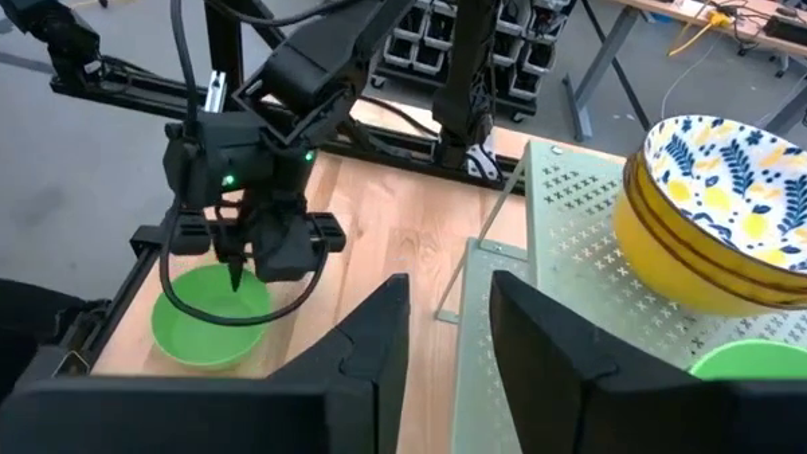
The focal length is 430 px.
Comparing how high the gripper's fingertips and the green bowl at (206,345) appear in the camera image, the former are higher.
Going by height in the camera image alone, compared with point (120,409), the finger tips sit higher.
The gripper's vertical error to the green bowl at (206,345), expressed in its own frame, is 25 cm down.
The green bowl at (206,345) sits 45 cm from the gripper's fingertips.
